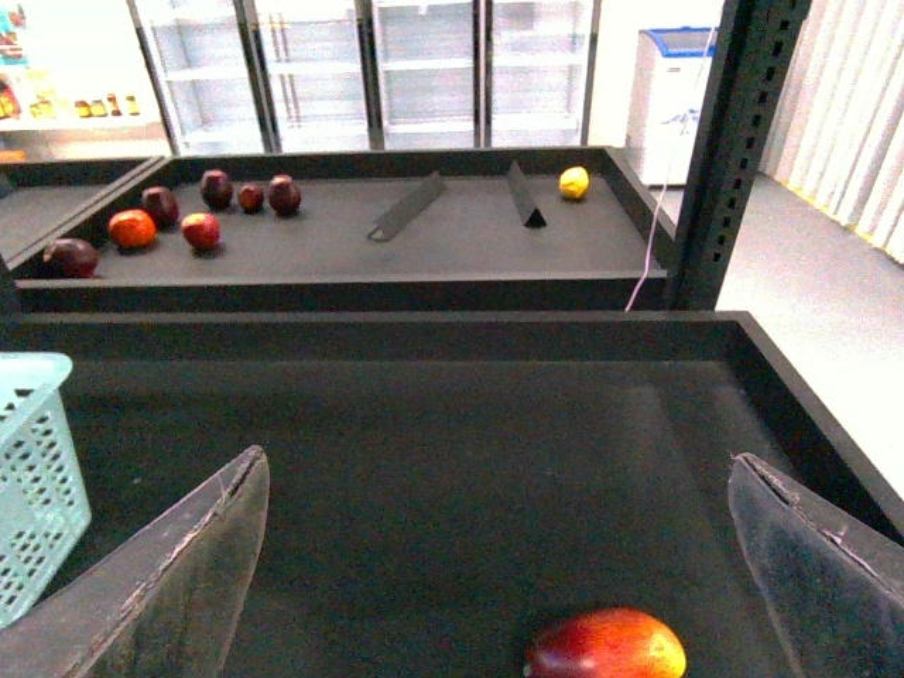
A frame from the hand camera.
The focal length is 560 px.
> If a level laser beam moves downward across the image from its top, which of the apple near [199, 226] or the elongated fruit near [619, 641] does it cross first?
the apple
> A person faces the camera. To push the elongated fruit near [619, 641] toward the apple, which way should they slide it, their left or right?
right
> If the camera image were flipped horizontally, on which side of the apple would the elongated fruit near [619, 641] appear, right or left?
left
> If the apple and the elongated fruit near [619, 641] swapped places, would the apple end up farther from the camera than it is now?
no
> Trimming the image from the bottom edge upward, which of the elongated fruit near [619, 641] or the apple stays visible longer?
the apple
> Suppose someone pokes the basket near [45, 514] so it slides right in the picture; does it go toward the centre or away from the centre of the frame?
toward the centre
